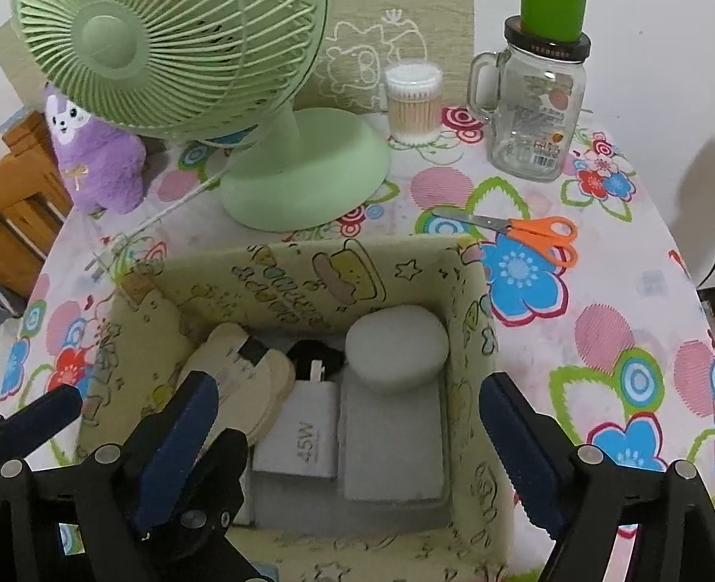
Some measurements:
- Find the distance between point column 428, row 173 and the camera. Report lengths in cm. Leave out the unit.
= 33.4
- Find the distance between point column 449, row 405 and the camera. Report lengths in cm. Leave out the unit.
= 18.7
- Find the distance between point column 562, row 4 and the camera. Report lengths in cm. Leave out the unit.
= 17.3
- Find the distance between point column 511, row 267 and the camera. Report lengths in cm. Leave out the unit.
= 27.1
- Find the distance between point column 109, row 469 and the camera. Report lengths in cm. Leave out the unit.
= 6.3
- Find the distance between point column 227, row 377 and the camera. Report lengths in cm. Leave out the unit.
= 21.0
